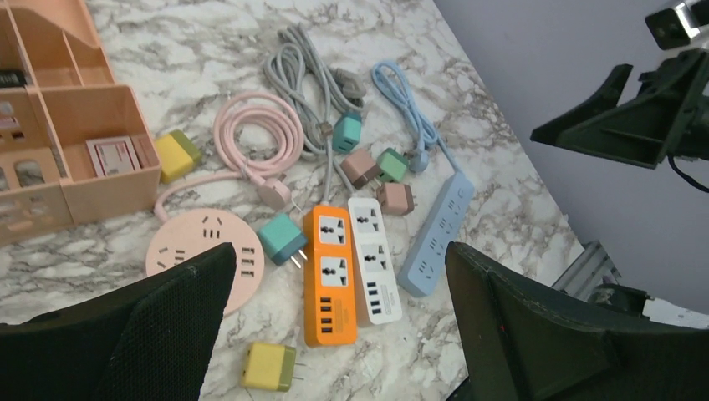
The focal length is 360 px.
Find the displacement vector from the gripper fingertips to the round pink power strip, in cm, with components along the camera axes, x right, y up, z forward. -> -14.4, -0.4, 20.8
